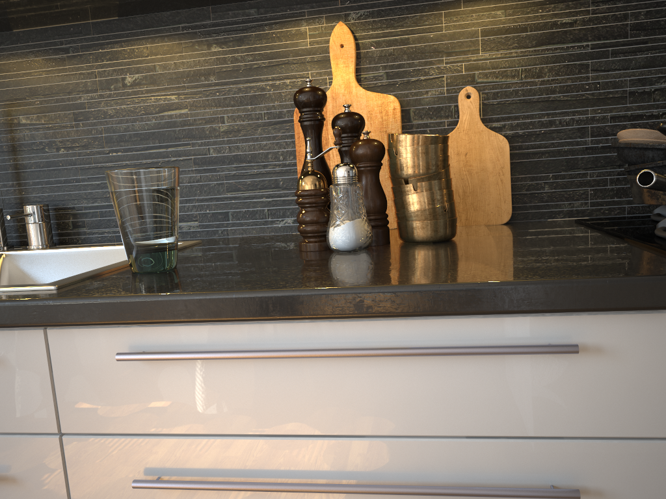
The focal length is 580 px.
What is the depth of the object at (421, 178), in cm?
94.4
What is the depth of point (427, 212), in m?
0.925
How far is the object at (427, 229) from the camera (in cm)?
95.3
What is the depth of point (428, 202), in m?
0.922
